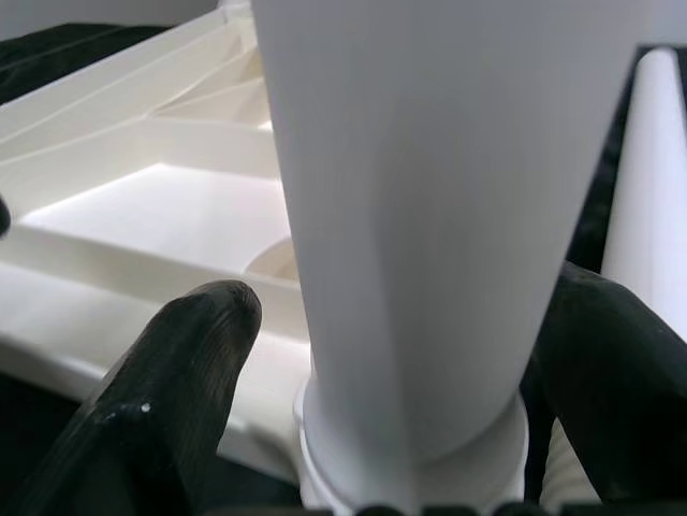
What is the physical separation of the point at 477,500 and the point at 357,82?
80 mm

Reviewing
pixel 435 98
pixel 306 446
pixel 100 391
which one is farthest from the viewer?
pixel 306 446

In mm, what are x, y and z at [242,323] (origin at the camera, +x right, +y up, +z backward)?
(-20, -14, -86)

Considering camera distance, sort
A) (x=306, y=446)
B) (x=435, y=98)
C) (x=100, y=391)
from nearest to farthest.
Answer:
(x=435, y=98) → (x=100, y=391) → (x=306, y=446)

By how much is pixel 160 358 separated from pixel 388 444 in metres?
0.038

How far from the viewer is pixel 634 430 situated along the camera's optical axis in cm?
6.2

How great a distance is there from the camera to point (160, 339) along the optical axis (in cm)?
6.7

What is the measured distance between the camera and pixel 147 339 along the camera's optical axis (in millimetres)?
69

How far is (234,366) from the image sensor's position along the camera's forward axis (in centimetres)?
8.1

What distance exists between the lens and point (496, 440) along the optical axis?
0.071 metres

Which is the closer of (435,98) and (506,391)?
(435,98)

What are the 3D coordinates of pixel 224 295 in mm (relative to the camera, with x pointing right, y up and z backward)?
(-23, -8, -86)

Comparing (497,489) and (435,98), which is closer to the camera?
(435,98)

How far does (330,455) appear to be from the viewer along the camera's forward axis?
8.0 centimetres

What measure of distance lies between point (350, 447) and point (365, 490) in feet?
0.041

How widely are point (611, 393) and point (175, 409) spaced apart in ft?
0.216

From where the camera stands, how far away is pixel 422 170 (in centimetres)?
4.1

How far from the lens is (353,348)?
0.207 feet

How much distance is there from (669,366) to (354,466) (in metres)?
0.052

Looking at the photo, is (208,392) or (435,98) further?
(208,392)

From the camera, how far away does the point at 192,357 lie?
0.068m

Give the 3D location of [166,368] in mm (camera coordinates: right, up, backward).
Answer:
(-26, -17, -64)
